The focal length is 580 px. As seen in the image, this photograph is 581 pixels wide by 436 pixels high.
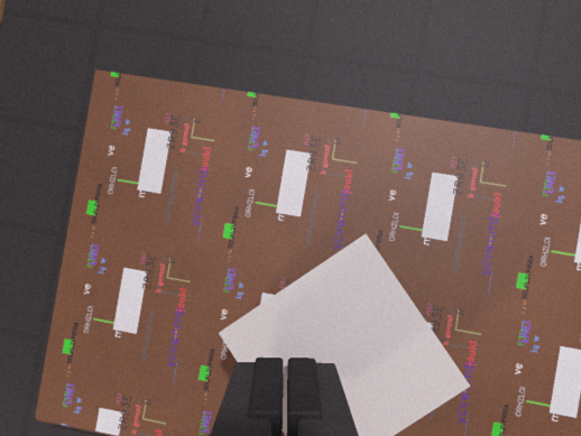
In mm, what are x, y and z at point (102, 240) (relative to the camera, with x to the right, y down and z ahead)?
(-68, 8, 212)

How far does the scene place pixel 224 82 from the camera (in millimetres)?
239

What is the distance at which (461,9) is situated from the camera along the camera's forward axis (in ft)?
0.760

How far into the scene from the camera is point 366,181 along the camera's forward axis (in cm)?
20.4

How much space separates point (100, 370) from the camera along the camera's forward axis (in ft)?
0.688

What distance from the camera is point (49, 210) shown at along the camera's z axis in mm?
243

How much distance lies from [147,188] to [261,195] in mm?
42

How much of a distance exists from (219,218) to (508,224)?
100mm

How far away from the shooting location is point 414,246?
20.2cm

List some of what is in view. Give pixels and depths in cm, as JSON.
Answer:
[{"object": "cube", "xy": [357, 337], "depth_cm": 15.4}, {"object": "book", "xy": [287, 200], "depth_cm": 20.7}]

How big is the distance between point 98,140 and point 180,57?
53 mm

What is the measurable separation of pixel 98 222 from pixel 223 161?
51 millimetres

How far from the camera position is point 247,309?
8.10 inches

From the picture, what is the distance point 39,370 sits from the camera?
0.240 meters

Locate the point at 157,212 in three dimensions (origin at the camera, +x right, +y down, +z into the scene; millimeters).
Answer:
(-48, -2, 211)
